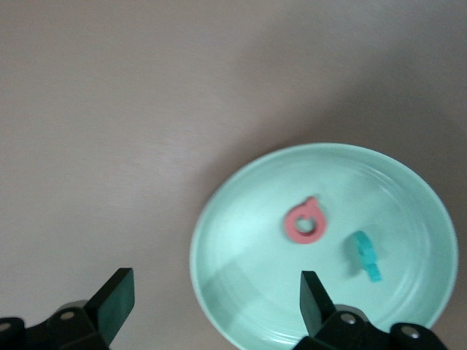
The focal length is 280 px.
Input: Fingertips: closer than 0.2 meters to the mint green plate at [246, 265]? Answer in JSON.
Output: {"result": true}
